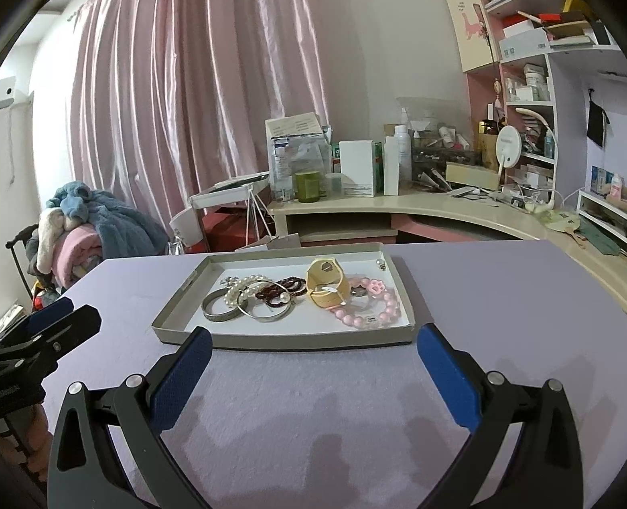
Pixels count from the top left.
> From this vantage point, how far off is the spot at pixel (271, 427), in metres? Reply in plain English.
The spot at pixel (271, 427) sits 0.162 m from the camera.
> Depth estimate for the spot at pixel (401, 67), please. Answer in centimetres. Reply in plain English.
The spot at pixel (401, 67) sits 83.7 cm from the camera.
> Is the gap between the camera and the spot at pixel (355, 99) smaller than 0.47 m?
no
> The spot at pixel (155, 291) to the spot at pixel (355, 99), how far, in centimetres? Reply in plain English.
Straight-line distance, the spot at pixel (155, 291) to the spot at pixel (355, 99): 104.1 cm.
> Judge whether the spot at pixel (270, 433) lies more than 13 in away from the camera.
no
